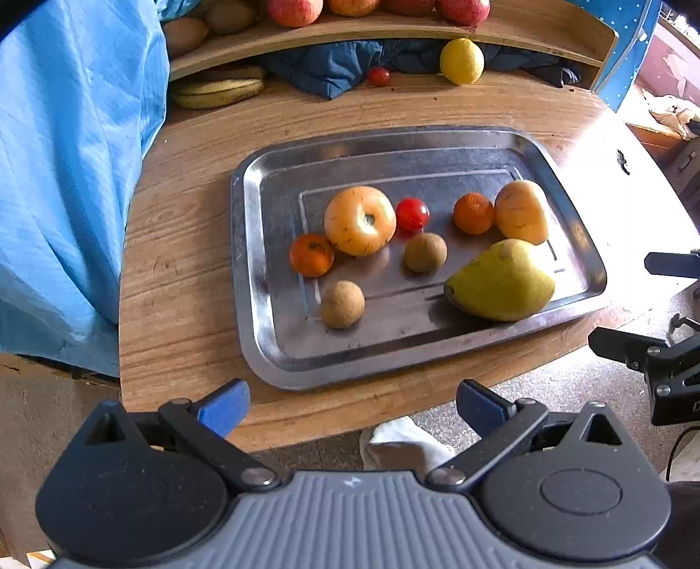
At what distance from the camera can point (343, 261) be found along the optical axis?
0.747 ft

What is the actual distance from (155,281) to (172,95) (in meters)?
0.252

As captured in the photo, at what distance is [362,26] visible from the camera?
0.260 metres

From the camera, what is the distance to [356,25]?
261 millimetres

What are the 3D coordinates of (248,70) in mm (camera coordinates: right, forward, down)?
(-121, 289, -270)

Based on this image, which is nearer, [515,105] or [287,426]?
[287,426]

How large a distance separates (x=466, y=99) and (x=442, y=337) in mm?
289

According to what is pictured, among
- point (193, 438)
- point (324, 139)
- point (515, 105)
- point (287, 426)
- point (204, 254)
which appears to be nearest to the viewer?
point (193, 438)

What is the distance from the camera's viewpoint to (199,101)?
28.3cm

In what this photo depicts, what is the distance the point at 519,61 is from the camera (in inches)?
12.67

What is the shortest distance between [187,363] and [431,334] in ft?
0.549

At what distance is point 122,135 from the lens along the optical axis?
224mm

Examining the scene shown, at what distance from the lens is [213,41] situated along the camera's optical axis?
253 millimetres

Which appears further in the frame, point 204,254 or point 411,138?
point 411,138

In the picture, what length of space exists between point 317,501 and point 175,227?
25.6 centimetres

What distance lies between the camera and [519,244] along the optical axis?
18.0 cm

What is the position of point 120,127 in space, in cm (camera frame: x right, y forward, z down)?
(-22.8, 21.9, -17.2)

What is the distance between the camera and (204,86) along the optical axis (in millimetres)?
274

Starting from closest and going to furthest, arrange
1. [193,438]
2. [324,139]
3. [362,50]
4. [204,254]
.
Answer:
1. [193,438]
2. [204,254]
3. [324,139]
4. [362,50]

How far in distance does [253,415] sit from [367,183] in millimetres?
196

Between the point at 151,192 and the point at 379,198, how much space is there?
0.221m

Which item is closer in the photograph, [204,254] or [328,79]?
[204,254]

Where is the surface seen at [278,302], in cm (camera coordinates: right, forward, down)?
(-5.1, 21.7, -0.1)
